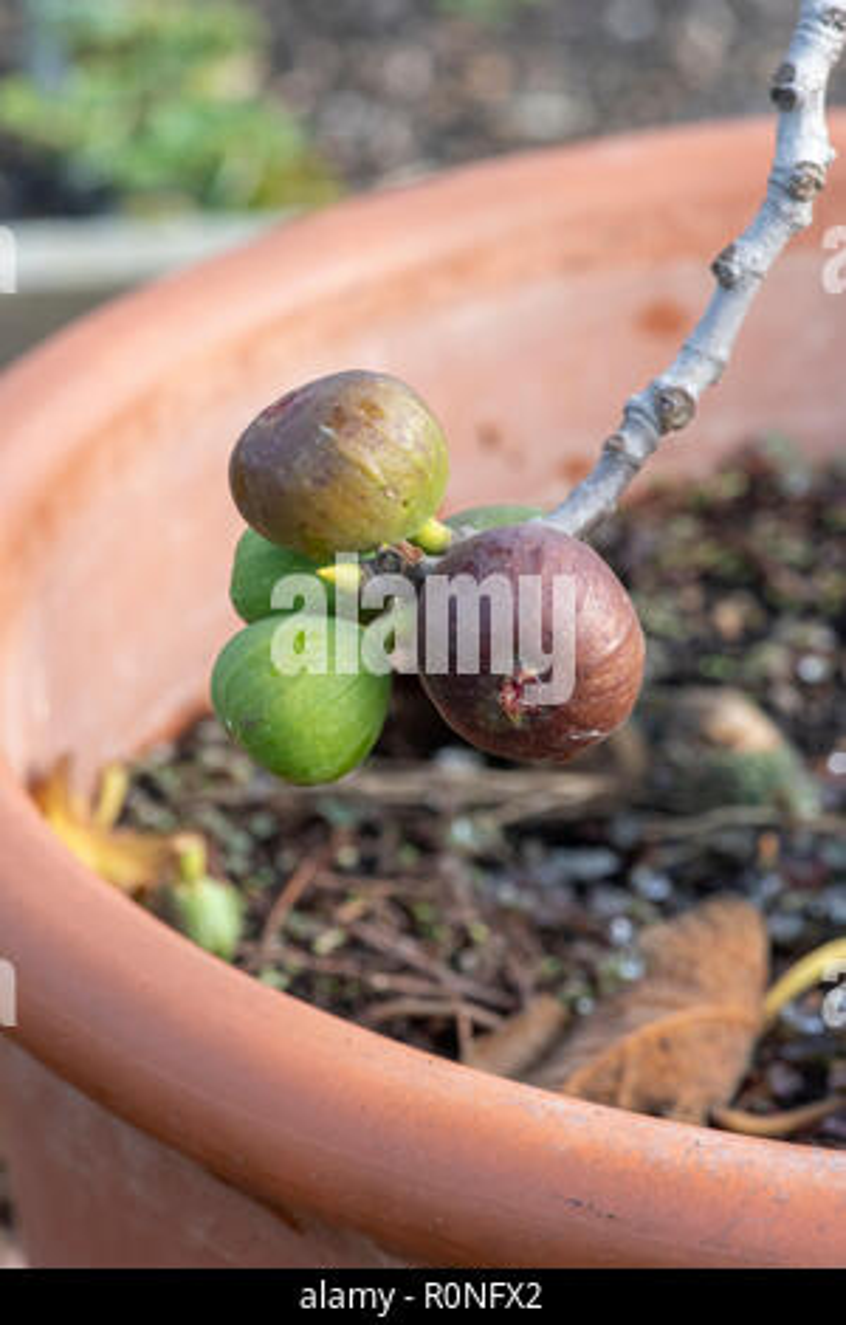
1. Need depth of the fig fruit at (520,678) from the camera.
~51.5 cm.
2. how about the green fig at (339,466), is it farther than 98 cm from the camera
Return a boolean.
False
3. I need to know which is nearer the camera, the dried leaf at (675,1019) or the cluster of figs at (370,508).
The cluster of figs.
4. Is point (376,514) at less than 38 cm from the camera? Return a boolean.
False
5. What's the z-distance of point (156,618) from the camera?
~90.1 cm.
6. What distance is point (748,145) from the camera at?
~100.5 cm.
